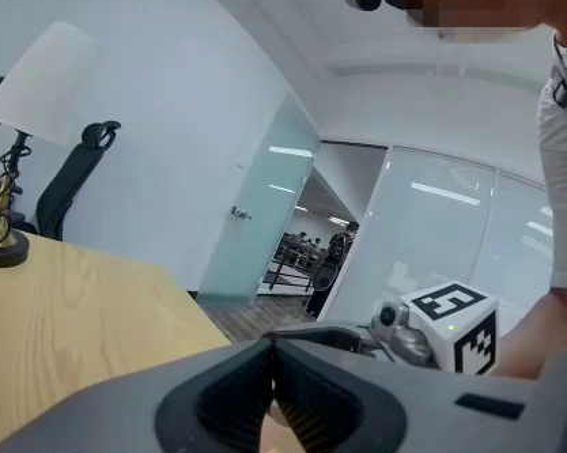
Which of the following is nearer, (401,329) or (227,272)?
(401,329)

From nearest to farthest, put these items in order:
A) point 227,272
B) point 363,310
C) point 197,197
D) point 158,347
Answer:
point 158,347, point 197,197, point 363,310, point 227,272

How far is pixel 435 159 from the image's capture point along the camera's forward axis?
177.7cm

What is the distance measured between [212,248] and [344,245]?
62.81 inches

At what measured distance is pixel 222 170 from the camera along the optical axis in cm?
168.6

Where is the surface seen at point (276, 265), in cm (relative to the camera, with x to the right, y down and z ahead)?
(-11.6, 69.9, 358.6)

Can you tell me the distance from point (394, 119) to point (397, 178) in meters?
0.777

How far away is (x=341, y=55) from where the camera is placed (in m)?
2.207

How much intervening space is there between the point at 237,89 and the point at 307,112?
3.399ft

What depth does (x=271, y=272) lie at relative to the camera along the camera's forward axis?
338.3 cm

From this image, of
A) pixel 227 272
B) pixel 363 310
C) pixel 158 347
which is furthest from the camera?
pixel 227 272

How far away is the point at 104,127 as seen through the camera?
73.2 centimetres

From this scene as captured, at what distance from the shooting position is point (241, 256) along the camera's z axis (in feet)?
6.894

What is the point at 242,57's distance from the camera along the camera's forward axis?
1500 mm

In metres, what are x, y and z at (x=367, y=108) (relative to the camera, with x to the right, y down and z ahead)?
(1.049, -1.461, 2.297)

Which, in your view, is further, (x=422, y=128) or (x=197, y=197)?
(x=422, y=128)

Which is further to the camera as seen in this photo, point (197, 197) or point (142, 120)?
point (197, 197)

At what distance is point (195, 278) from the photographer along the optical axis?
174.6 cm

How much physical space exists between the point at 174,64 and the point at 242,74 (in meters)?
0.611

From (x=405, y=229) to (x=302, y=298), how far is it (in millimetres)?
2562

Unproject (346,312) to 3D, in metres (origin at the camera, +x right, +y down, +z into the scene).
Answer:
(0.618, 0.824, 1.867)

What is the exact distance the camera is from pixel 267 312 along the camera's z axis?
2.490 meters

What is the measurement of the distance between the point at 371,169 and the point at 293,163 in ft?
5.016
